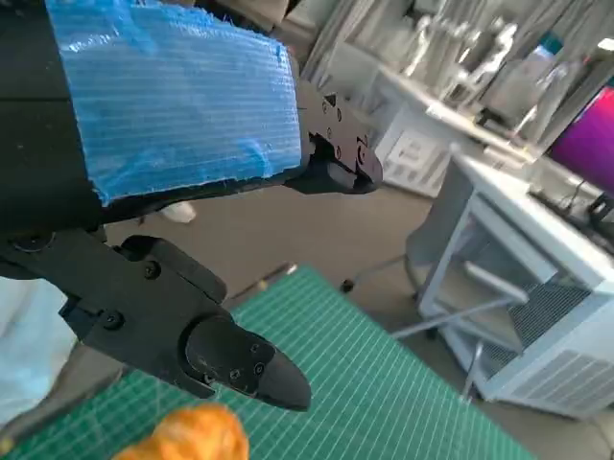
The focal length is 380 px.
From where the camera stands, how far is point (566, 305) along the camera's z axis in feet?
4.013

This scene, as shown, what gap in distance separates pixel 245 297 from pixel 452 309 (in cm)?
90.0

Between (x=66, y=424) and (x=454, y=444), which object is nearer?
(x=66, y=424)

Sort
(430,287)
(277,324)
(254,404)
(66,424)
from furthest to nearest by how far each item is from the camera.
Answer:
(430,287), (277,324), (254,404), (66,424)

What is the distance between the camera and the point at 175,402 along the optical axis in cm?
28.0

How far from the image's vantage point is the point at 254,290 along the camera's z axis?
0.420m

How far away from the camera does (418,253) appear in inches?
49.06

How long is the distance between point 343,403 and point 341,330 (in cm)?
9.5

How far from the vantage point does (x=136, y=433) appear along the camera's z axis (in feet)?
0.826

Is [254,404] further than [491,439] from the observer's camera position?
No

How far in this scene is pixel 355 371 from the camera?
0.394 meters

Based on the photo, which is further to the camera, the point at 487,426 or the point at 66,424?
the point at 487,426

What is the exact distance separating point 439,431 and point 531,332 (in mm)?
1143

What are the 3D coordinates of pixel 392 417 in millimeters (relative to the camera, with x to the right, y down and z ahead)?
(86, 182, 368)

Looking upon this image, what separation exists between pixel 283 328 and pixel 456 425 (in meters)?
0.213

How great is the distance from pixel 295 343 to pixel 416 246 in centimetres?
97.3

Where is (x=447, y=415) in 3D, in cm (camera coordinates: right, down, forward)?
(15.4, 19.9, 40.5)

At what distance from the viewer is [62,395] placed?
248 mm

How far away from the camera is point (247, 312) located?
0.388 metres

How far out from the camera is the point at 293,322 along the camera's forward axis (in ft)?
1.342

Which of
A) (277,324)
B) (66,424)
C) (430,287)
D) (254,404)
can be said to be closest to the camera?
(66,424)

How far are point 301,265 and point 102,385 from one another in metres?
0.280

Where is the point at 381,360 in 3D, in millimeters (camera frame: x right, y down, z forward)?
(86, 146, 426)
